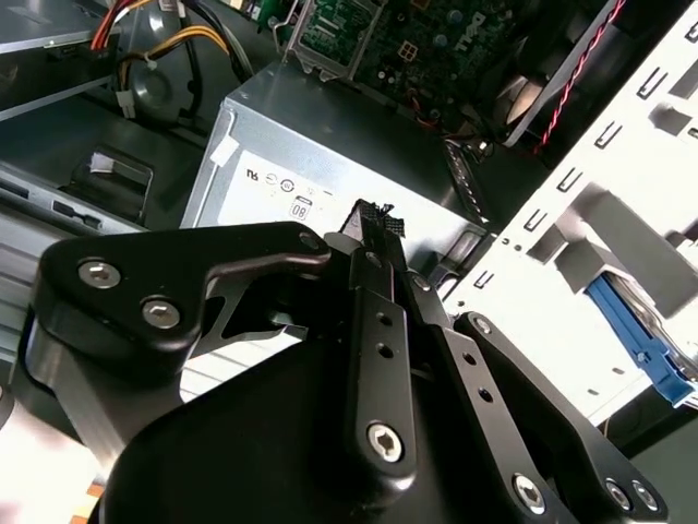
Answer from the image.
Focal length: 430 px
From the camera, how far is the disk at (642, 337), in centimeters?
29.9

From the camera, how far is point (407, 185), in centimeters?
20.8

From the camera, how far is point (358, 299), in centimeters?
9.8

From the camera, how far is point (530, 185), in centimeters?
19.9

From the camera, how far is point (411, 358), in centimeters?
10.4

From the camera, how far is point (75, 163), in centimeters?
26.2

